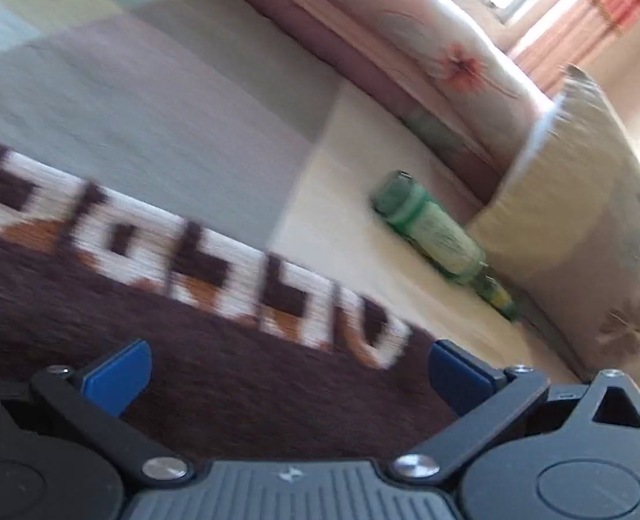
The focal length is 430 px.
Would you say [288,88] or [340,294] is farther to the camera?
[288,88]

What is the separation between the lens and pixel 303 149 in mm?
382

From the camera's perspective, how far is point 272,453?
17.1 cm

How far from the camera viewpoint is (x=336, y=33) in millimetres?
575

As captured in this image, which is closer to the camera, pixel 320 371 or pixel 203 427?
pixel 203 427

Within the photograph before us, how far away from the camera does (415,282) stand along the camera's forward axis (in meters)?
0.37

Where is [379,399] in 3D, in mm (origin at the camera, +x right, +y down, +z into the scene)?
(35, 80, 235)

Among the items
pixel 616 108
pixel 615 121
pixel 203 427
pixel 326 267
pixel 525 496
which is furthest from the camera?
pixel 616 108

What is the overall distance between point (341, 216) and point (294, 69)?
25.5 centimetres

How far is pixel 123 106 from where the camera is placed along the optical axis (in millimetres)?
256

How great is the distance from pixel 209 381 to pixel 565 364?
0.55 m

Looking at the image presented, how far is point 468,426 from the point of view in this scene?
0.239 feet

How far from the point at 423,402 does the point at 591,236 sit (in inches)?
13.93

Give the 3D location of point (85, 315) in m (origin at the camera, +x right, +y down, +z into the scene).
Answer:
(-0.093, 0.023, 0.151)

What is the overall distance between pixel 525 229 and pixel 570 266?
7.9 cm

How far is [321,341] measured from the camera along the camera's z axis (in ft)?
0.77

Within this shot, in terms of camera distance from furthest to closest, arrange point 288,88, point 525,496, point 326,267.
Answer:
point 288,88, point 326,267, point 525,496

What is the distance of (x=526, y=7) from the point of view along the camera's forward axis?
183.5 centimetres

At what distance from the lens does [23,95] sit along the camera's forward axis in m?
0.20

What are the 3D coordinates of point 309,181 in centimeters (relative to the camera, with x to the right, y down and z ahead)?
(-0.9, -6.5, 35.4)

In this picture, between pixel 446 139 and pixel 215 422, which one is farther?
pixel 446 139

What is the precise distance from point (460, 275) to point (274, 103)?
255 millimetres

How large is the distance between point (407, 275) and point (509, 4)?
2295 mm
